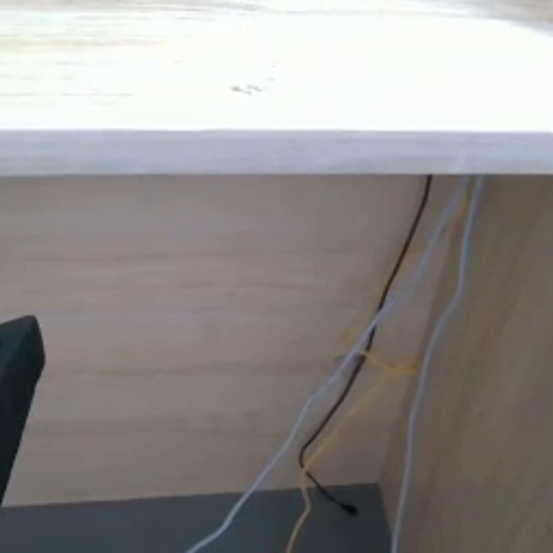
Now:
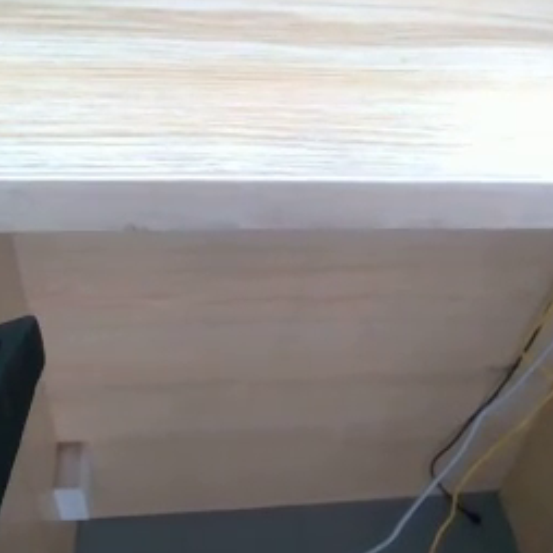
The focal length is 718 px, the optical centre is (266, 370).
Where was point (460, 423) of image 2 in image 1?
[320, 414]
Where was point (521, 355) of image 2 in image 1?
[366, 345]
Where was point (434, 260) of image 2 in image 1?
[249, 249]
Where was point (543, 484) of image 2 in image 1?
[405, 475]
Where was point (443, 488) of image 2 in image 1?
[319, 480]
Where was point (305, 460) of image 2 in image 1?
[170, 450]
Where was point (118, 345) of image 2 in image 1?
out of view
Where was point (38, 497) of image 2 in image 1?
out of view
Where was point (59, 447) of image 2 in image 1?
out of view
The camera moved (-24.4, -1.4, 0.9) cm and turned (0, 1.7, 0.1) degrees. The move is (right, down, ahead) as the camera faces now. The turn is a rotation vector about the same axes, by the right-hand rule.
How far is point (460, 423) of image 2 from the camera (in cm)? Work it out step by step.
Same point in image 1: (320, 414)
Lens distortion: small
Corrected for the turn = (320, 414) rotated by (0, -1.7, -0.1) degrees = (299, 414)
Parallax in x = 299 − 460 = -161 px
Pixels from centre = 299 − 266 = 33 px
Depth = (focal length × move right − pixels from centre × move ahead) / parallax = (718 × (-24.4) − 33 × 0.9) / (-161) = (-17519.2 − 29.7) / (-161) = -17548.9 / (-161) = 109.0 cm
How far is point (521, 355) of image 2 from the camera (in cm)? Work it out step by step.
Same point in image 1: (366, 345)
Lens distortion: small
Corrected for the turn = (366, 345) rotated by (0, -1.7, -0.1) degrees = (344, 345)
Parallax in x = 344 − 521 = -177 px
Pixels from centre = 344 − 266 = 78 px
Depth = (focal length × move right − pixels from centre × move ahead) / parallax = (718 × (-24.4) − 78 × 0.9) / (-177) = (-17519.2 − 70.2) / (-177) = -17589.4 / (-177) = 99.4 cm
